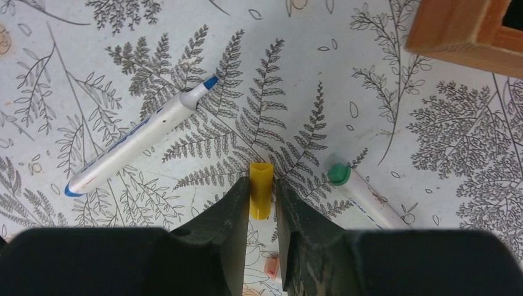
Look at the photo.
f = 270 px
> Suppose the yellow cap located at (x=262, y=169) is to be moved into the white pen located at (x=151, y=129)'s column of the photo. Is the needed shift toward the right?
No
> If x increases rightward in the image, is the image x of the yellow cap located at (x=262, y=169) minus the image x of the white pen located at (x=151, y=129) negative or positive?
Positive
